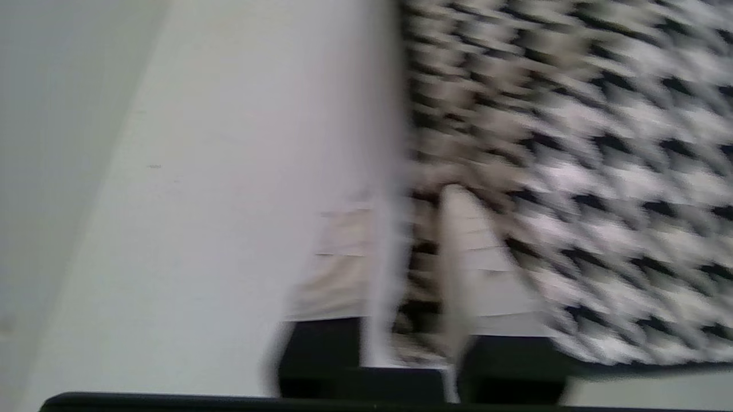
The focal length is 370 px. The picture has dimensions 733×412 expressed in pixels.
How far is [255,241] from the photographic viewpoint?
0.193 metres

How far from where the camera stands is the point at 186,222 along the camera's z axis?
18.5 cm

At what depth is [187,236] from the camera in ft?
0.607
